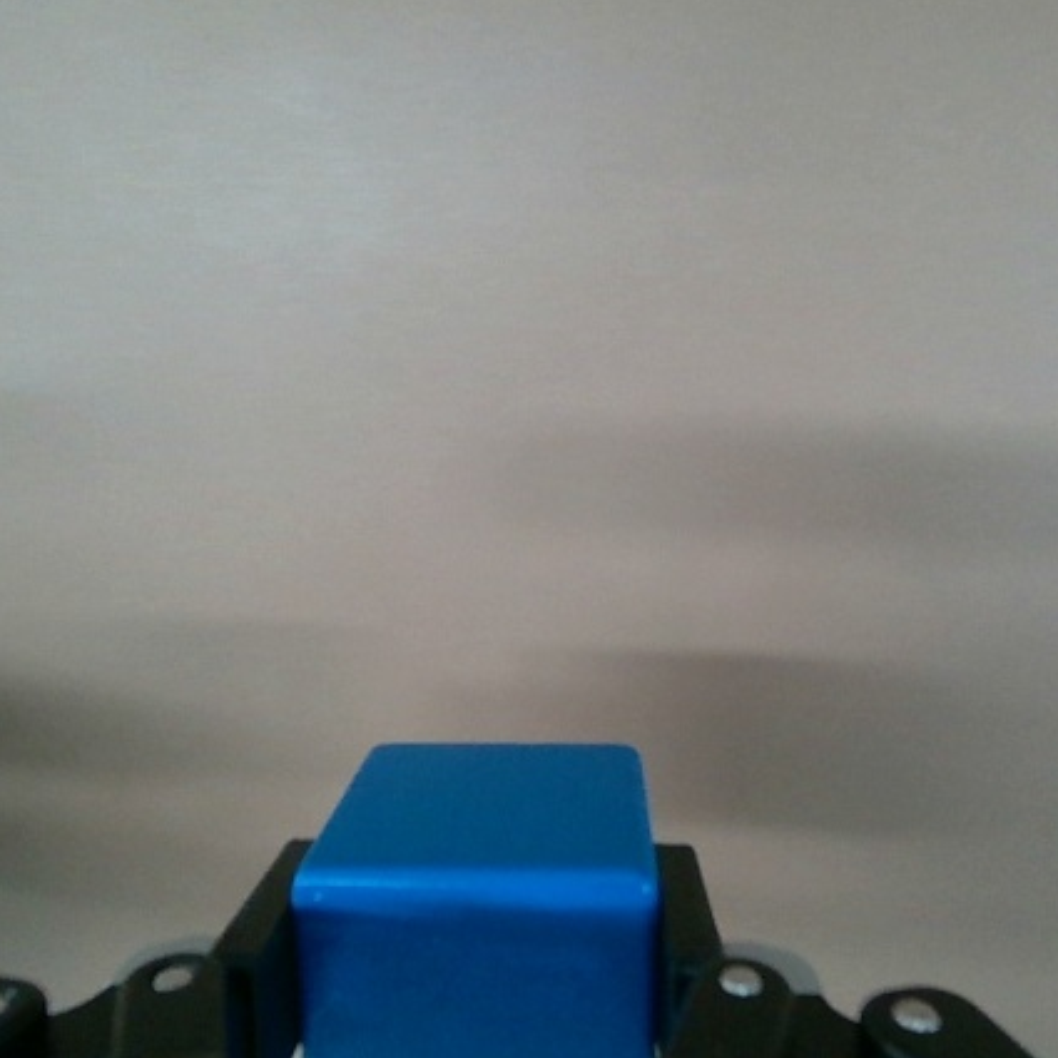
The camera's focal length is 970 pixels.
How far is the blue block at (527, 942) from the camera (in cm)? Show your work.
True size ≈ 4.7 cm
Endpoints: (299, 942), (655, 942)
Size in pixels = 655 − 299 = 356 px
Distance from the camera = focal length × true size ÷ size in pixels = 970 × 4.7 ÷ 356 = 12.8 cm
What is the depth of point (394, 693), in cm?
30.1
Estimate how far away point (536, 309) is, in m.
0.27
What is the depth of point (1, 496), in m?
0.29
